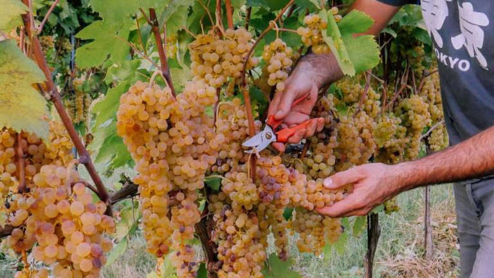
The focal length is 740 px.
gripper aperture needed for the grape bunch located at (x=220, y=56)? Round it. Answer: About 11 cm
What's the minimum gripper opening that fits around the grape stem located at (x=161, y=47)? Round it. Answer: About 1 cm
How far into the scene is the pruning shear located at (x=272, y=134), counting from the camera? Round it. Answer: About 131 cm
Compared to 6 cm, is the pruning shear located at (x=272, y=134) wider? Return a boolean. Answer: False
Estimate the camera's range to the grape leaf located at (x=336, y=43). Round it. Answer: About 118 cm
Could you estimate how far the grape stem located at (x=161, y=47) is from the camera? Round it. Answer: About 112 cm
